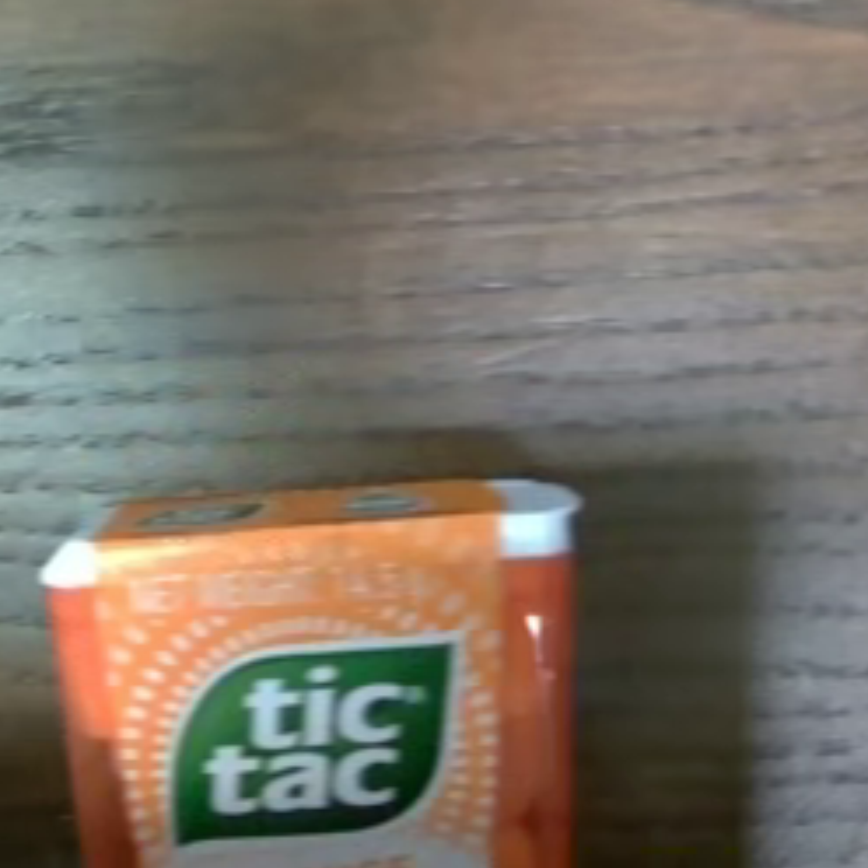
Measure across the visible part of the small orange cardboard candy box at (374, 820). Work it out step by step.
True span ≈ 3.7 cm
Opposite edges: (78, 820), (568, 820)
Span in pixels = 568 − 78 = 490 px
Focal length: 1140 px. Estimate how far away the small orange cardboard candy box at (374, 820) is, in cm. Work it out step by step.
Depth = focal length × true span / span in pixels = 1140 × 3.7 / 490 = 8.6 cm
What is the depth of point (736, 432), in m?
0.093
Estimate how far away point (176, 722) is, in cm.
8.2
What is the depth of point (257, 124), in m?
0.090
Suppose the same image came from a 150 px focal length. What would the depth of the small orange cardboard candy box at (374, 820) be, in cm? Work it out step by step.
Depth = focal length × true span / span in pixels = 150 × 3.7 / 490 = 1.1 cm
